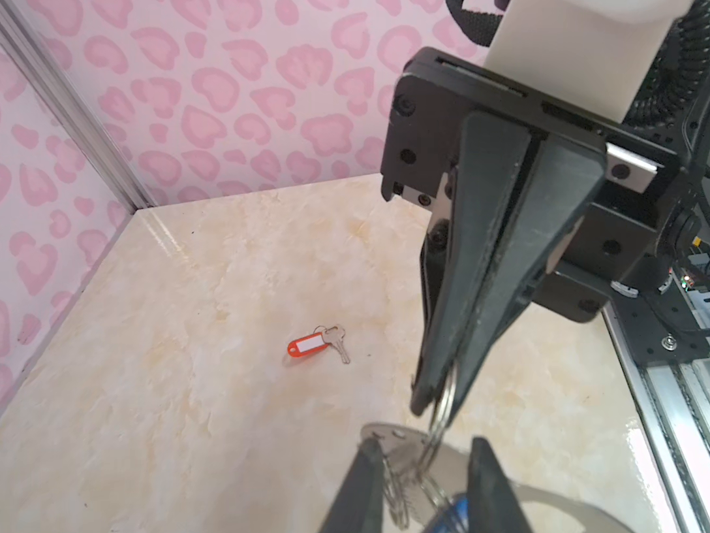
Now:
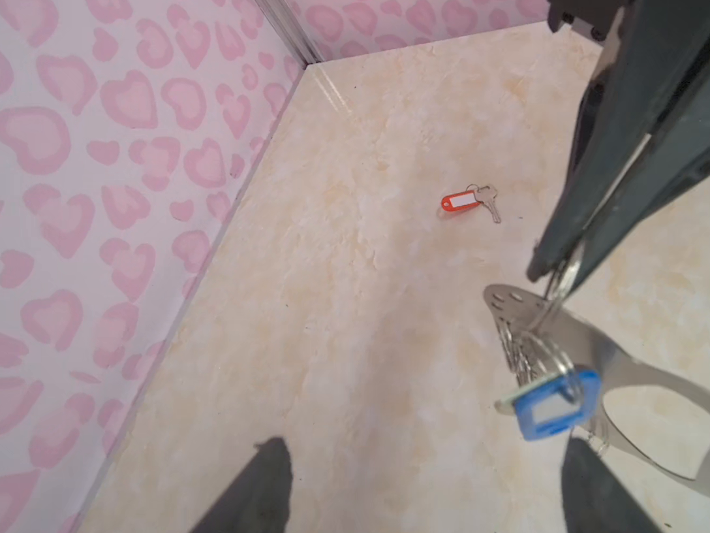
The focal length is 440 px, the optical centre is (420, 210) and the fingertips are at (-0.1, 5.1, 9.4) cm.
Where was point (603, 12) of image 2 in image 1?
[427, 182]
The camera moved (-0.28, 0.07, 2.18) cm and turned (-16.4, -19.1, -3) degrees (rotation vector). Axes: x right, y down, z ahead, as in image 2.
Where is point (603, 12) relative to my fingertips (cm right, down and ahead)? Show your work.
In image 1: (427, 182)
Lens distortion: small, but non-square pixels can throw off triangulation
Depth by eye ≈ 13.9 cm
Right of the camera ≈ 5.8 cm
Down from the camera ≈ -5.9 cm
Offset = (right, down, depth) - fingertips = (5.8, -5.9, 13.9) - (-0.1, 5.1, 9.4) = (5.9, -11.0, 4.5) cm
Between the fingers? no
